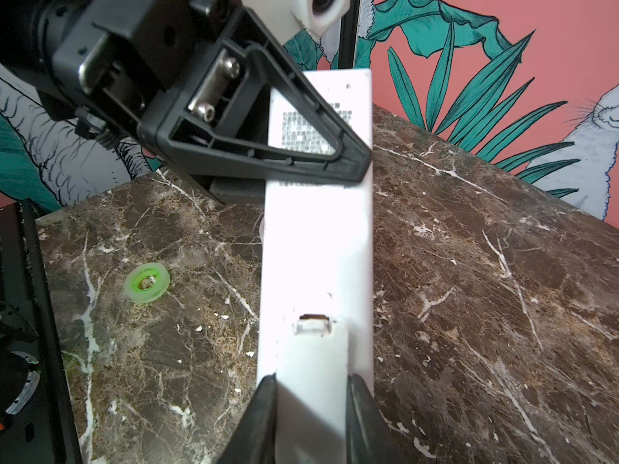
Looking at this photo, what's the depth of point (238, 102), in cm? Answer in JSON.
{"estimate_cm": 11.4}
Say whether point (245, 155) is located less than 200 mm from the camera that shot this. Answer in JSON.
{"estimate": true}
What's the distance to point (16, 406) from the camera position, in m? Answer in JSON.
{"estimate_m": 0.239}
